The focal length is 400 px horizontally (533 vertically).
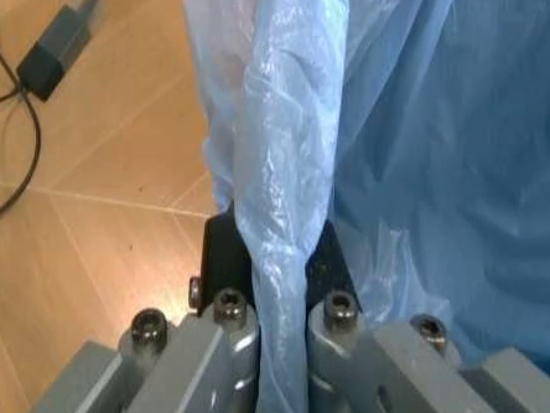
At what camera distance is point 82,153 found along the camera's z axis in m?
0.618

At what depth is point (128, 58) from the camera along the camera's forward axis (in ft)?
2.216

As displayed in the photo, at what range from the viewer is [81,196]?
1.964 feet

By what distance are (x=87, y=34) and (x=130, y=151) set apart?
7.51 inches

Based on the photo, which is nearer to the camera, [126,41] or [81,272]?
[81,272]

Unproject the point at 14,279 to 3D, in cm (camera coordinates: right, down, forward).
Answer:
(-38.3, 8.1, 55.1)

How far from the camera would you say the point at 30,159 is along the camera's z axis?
60.4cm

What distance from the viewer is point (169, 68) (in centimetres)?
68.0

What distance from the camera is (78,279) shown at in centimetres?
56.5

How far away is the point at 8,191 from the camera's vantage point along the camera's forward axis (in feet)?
1.919

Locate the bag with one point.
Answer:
(286, 215)

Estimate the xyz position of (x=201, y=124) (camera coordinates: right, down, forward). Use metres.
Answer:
(-0.122, -0.102, 0.659)

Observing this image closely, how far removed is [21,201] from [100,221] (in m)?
0.129

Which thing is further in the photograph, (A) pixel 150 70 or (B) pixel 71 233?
(A) pixel 150 70

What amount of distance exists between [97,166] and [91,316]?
7.07 inches

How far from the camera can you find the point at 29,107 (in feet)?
2.059

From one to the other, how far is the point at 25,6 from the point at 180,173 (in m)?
0.382
